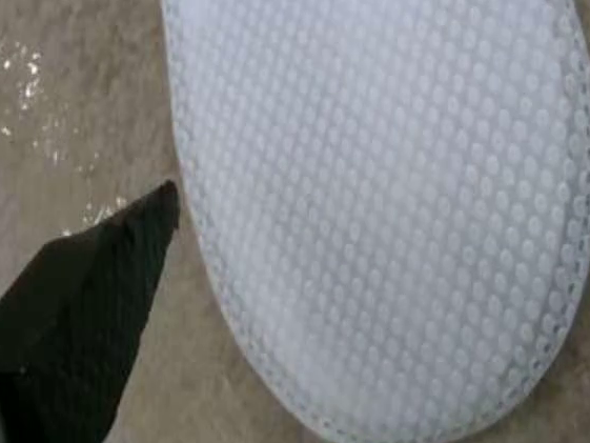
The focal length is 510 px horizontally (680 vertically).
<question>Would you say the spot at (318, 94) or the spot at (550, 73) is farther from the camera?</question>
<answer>spot at (318, 94)</answer>
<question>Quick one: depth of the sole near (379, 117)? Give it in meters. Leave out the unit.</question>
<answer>0.133</answer>
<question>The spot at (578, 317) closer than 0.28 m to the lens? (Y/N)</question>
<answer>Y.</answer>
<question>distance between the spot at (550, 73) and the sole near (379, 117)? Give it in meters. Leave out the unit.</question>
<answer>0.043</answer>
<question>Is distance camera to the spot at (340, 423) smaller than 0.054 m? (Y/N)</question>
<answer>N.</answer>
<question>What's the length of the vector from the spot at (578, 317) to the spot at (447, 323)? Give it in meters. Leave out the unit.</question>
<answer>0.030</answer>
